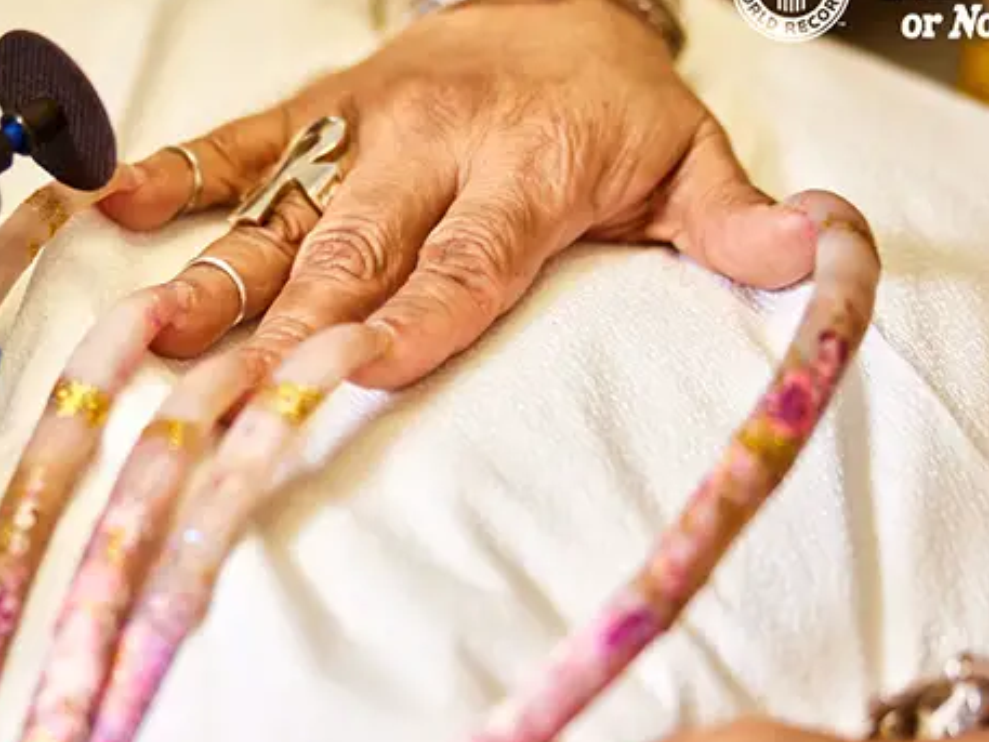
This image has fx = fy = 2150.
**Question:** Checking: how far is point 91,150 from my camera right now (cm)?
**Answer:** About 44.1cm

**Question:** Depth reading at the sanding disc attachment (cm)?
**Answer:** About 43.8cm

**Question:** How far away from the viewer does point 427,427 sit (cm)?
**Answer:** About 42.6cm

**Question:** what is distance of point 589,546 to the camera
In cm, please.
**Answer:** About 41.3cm

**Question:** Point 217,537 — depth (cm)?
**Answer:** About 40.1cm

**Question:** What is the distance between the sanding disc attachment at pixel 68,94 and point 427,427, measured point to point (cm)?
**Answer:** About 10.0cm

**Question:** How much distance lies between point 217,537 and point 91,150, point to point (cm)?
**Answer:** About 9.0cm

